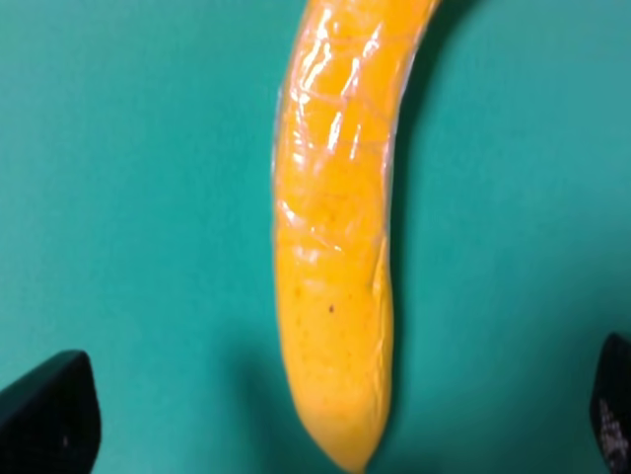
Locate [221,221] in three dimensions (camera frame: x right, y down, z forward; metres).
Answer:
(-0.023, -0.003, 0.150)

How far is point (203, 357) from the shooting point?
0.150 meters

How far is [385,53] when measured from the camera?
0.425 feet

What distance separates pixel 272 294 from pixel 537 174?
71 millimetres

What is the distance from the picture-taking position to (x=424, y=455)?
0.147 metres

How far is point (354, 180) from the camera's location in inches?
5.17

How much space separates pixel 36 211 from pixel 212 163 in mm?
46

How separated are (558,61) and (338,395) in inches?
3.72

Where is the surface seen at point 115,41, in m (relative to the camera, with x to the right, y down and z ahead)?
(-0.049, -0.047, 0.151)

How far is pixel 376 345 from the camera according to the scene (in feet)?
0.440

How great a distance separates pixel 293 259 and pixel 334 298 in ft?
0.042

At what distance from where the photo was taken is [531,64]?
0.146m

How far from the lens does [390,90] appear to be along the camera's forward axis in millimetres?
131

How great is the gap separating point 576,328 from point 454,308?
0.029 metres

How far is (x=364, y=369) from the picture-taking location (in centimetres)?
13.4

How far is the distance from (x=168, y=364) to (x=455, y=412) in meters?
0.072

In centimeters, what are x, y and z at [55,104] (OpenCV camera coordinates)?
(-6.5, -3.2, 15.2)

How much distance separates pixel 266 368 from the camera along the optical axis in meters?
0.150
